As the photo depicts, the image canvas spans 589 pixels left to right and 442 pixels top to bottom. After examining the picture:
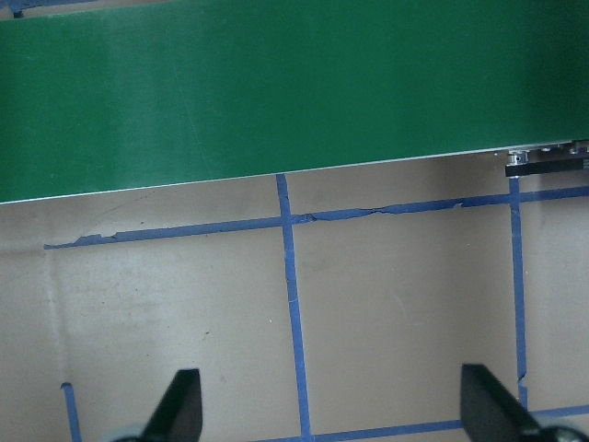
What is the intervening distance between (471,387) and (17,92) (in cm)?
40.0

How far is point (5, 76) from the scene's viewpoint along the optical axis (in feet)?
1.173

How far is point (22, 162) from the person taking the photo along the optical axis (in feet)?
1.191

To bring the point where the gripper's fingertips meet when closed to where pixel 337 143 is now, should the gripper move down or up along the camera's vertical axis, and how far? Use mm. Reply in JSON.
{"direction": "up", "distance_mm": 123}

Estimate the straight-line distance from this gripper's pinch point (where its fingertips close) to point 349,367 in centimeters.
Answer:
31.6

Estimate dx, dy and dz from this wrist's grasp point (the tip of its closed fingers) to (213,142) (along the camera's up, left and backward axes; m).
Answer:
(0.124, 0.082, -0.201)

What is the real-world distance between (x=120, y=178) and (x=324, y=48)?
203 mm

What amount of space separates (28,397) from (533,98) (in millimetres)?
573

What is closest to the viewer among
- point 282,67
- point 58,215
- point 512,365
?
point 282,67

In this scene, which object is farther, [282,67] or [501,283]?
[501,283]

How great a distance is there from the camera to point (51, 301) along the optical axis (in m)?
0.441

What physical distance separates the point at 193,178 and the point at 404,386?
1.019 ft

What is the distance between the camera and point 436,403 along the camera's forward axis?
1.519 ft

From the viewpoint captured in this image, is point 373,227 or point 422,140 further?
point 373,227

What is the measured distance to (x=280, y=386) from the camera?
0.457 meters

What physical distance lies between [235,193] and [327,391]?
0.232 m

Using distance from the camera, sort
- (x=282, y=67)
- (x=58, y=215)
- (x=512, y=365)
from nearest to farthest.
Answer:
(x=282, y=67), (x=58, y=215), (x=512, y=365)

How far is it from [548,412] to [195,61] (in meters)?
0.511

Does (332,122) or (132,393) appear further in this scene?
(132,393)

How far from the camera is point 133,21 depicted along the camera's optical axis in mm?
352

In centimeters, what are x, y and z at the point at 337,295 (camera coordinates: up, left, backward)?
(-7.7, -4.3, -44.8)

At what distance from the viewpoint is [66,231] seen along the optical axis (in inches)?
17.09

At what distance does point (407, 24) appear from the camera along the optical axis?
0.353 meters

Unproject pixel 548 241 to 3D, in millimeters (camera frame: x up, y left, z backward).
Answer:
(-22, -264, -447)

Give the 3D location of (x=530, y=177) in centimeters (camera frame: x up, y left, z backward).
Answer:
(4.5, -24.0, -43.9)

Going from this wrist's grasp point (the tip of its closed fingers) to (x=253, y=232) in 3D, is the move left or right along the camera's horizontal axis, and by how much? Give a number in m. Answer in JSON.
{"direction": "left", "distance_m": 0.056}

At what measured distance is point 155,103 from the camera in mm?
359
